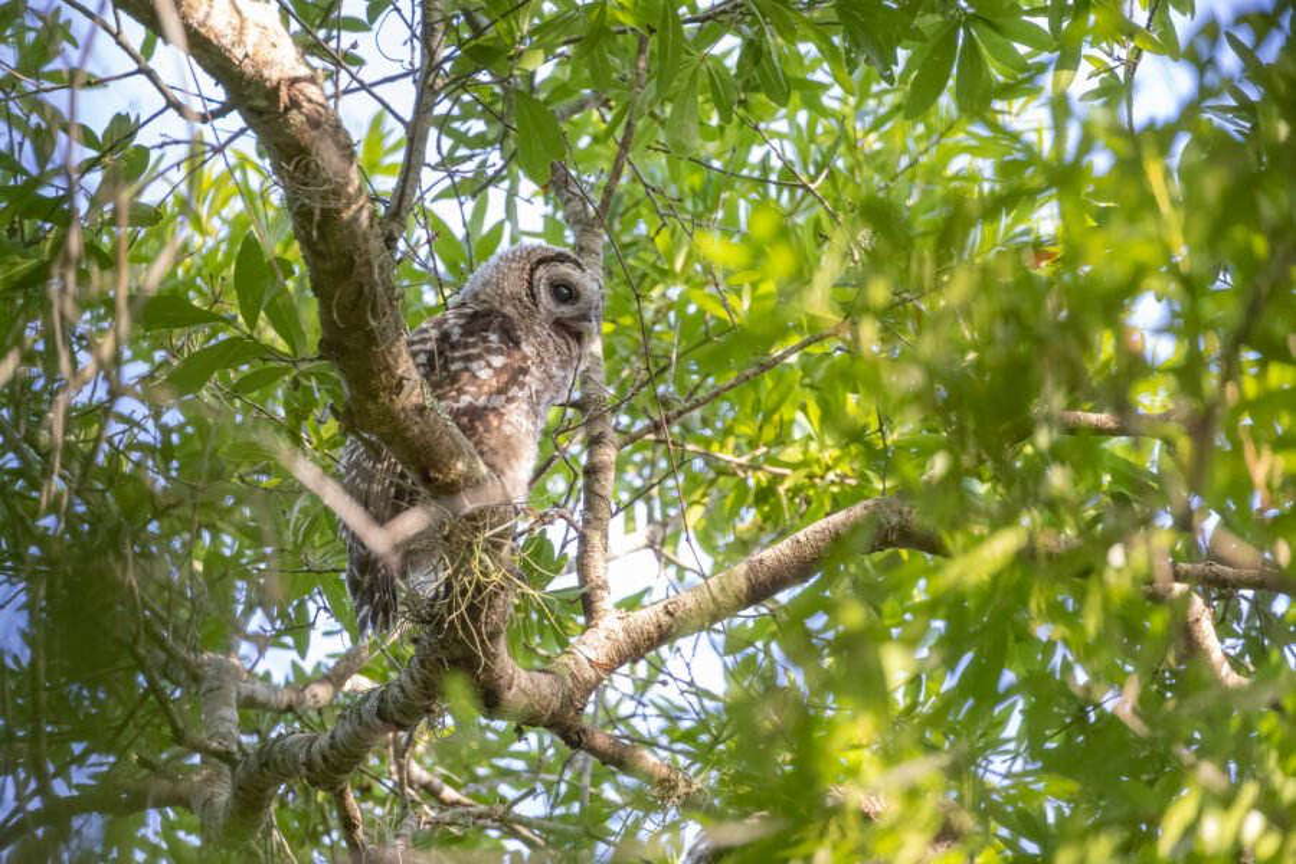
As far as I can tell, the surface at (870, 18) is 1.39 m from the camera.
The surface at (101, 619) appears at a camera distance of 1.08 m.
The Euclidean distance from the surface at (870, 18) to the surface at (736, 524) measures 0.62 m.
The picture puts the owl @ (481, 398) at a depth of 1.68 m.
Relative to the camera, the surface at (1132, 180) sits at a depth of 0.90 m.
The distance from the camera to the surface at (736, 524) is 1.84 m.
